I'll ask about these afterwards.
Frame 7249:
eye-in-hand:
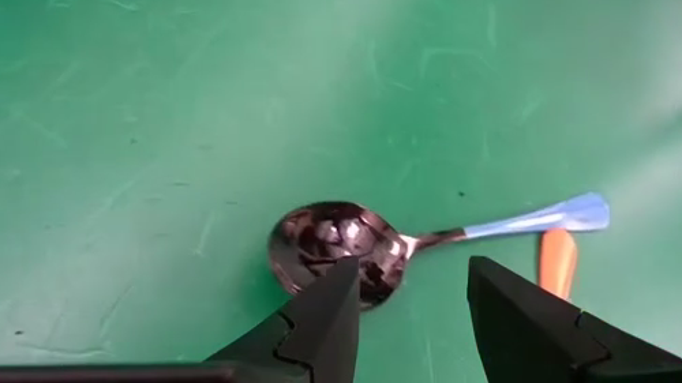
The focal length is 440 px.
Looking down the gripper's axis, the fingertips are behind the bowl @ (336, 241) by 0.024 metres.
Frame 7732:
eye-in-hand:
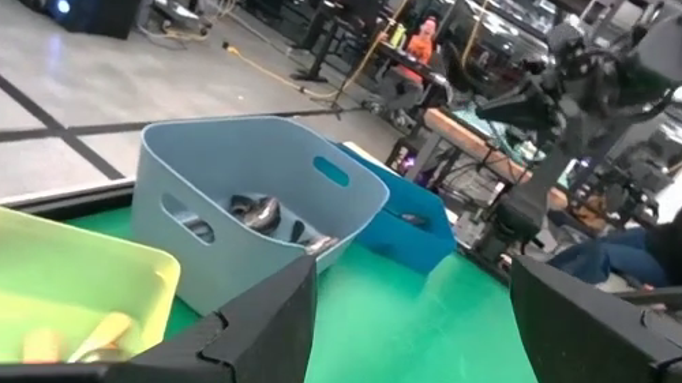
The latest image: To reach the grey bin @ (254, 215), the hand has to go left.
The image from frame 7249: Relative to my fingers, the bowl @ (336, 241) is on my left.
